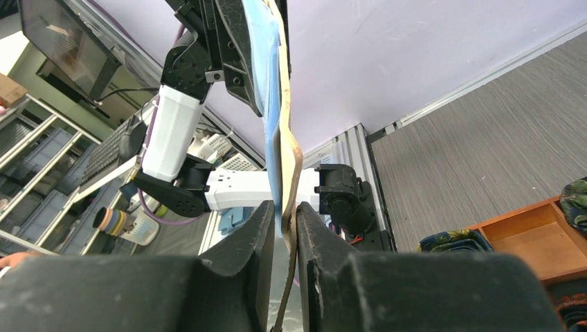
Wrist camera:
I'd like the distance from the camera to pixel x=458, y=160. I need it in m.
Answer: I'd estimate 0.536m.
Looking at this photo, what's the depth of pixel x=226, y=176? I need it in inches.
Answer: 20.2in from the camera.
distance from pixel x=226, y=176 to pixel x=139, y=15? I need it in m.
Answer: Just about 0.411m.
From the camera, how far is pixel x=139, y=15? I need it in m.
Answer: The depth is 0.625m.
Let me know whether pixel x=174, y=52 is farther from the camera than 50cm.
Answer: no
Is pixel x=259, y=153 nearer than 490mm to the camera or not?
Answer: no
